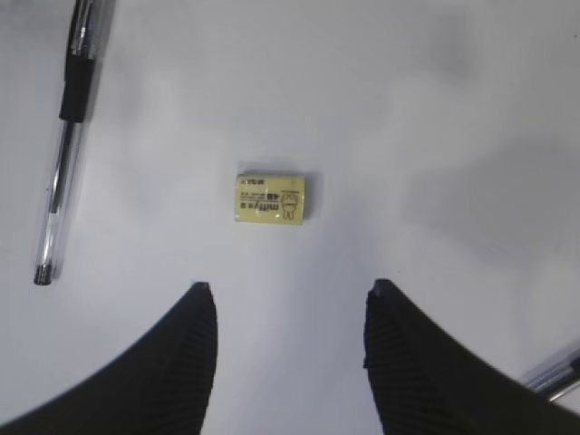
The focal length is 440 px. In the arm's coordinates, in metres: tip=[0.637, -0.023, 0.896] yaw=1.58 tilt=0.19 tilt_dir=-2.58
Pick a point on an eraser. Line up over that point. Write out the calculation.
Eraser: pixel (270, 198)
Where the gripper would land: (303, 207)
Gap right in the image ~ -0.015 m
Gap up in the image ~ 0.003 m
Image right, in the arm's axes = (cos(yaw), sin(yaw)) = (cos(1.58), sin(1.58)) = (-0.009, 1.000)
Image up, in the arm's axes = (-sin(yaw), cos(yaw)) = (-1.000, -0.009)
Move = gap right * image right + gap up * image up = -0.015 * (-0.009, 1.000) + 0.003 * (-1.000, -0.009) = (-0.003, -0.015) m
Goal = tip + move = (0.637, -0.023) + (-0.003, -0.015) = (0.634, -0.038) m
Distance to move = sqrt((-0.003)**2 + (-0.015)**2) = 0.015 m
Lined up already (within 0.02 m)? 0.015 < 0.02, so yes
